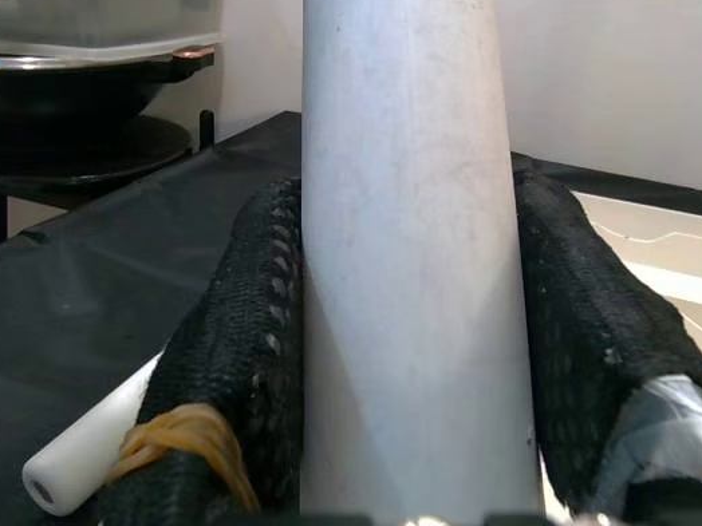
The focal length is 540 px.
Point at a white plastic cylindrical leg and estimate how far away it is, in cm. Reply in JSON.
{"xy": [422, 424], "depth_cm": 6.8}
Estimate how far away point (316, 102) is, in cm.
8.1
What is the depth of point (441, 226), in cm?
7.1
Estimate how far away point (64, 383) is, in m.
0.27
